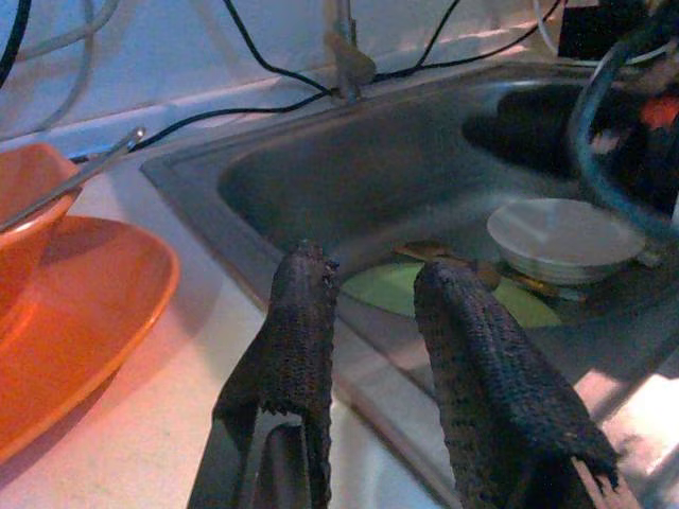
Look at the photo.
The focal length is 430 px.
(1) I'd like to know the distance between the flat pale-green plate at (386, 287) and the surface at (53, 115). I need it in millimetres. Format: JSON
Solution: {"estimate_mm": 358}
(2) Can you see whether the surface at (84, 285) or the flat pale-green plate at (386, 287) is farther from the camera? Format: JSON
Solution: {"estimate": "flat pale-green plate at (386, 287)"}
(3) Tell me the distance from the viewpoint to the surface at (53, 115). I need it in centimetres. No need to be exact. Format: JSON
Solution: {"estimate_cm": 39}
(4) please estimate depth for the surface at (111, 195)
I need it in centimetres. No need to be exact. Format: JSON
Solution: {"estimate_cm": 34}
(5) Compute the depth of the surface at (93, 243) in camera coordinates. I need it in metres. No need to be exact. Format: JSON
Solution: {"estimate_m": 0.25}
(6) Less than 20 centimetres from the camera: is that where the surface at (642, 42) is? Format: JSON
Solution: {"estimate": true}
